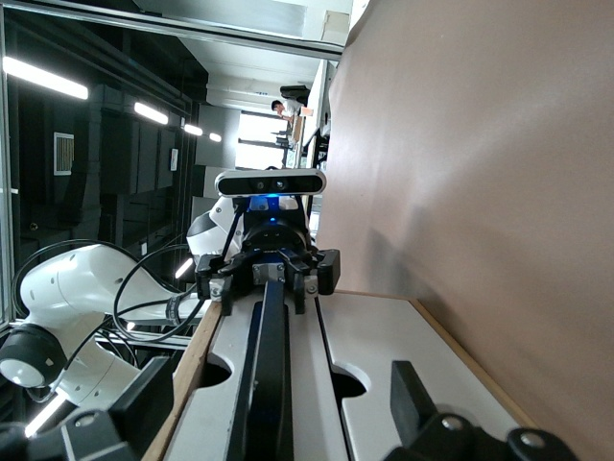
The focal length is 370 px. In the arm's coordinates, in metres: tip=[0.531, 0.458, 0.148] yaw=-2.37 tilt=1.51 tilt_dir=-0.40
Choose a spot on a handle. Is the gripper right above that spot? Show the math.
Handle: pixel (272, 356)
Going straight down, the gripper lands at: (285, 367)
Offset right in the image ≈ -0.004 m
Offset up in the image ≈ 0.010 m
Image right, in the arm's axes = (cos(yaw), sin(yaw)) = (cos(-2.37), sin(-2.37)) = (-0.717, -0.697)
Image up, in the arm's axes = (-sin(yaw), cos(yaw)) = (0.697, -0.717)
Move = offset right × image right + offset up × image up = -0.004 × (-0.717, -0.697) + 0.010 × (0.697, -0.717) = (0.010, -0.004) m
Target = tip + move = (0.531, 0.458) + (0.010, -0.004) = (0.541, 0.454) m
Length of the move = √(0.010² + (-0.004)²) = 0.011 m
Lined up (within 0.02 m)? 0.011 < 0.02, so yes
